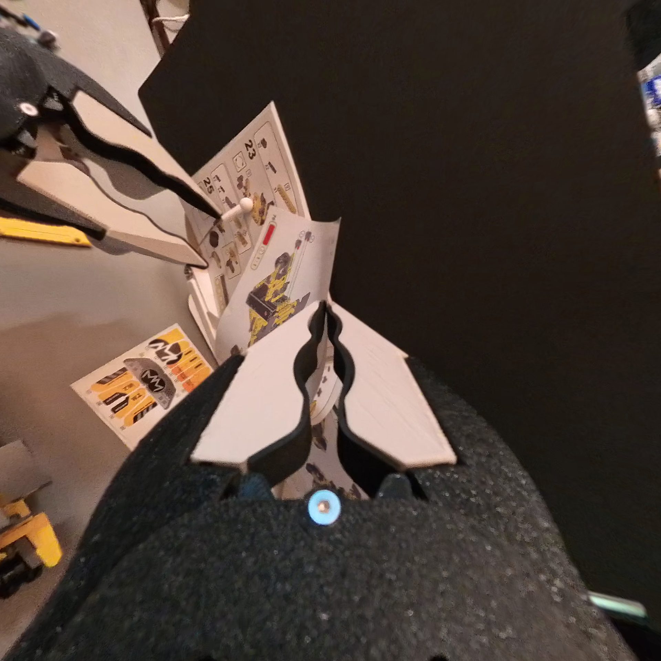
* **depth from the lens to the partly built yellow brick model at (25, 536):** 238 millimetres
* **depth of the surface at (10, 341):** 295 millimetres
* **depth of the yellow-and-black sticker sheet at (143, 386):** 352 millimetres
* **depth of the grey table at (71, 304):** 323 millimetres
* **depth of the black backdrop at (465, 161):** 138 millimetres
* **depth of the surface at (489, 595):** 42 millimetres
